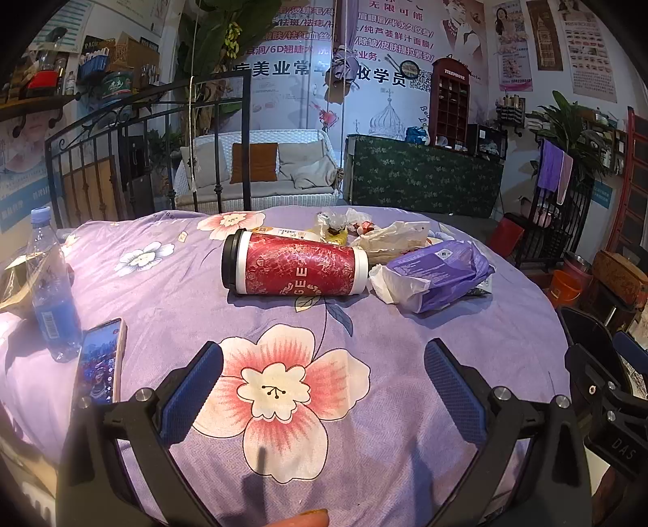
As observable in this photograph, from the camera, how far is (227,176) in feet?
5.71

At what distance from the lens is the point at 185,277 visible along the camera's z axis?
13.95 inches

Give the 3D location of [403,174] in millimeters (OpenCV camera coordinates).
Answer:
(777, -985, 2255)

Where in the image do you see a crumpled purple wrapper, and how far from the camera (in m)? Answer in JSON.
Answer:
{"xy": [441, 271], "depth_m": 0.291}

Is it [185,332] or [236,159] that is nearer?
[185,332]

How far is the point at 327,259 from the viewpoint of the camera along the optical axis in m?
0.31

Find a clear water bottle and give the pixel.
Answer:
(50, 284)

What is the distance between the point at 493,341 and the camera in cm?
25.4

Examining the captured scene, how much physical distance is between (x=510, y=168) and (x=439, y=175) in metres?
1.06

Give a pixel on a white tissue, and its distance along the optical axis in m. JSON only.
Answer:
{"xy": [391, 284], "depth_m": 0.314}

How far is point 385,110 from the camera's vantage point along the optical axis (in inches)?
89.90

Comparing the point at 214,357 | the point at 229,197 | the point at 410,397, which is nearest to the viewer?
the point at 214,357

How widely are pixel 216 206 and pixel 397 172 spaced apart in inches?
68.17

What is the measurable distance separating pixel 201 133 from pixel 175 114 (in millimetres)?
463

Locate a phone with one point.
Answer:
(101, 360)

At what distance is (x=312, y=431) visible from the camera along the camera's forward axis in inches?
6.53

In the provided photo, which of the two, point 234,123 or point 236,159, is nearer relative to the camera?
point 236,159

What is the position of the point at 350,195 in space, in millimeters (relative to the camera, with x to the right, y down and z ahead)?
(256, -771, 2385)

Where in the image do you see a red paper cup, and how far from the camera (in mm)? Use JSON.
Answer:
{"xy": [296, 267], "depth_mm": 300}

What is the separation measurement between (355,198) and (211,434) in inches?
94.80

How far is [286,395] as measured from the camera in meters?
0.19

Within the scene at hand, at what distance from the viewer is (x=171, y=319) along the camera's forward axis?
0.878ft

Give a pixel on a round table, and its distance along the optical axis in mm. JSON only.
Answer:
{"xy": [405, 364], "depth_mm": 231}
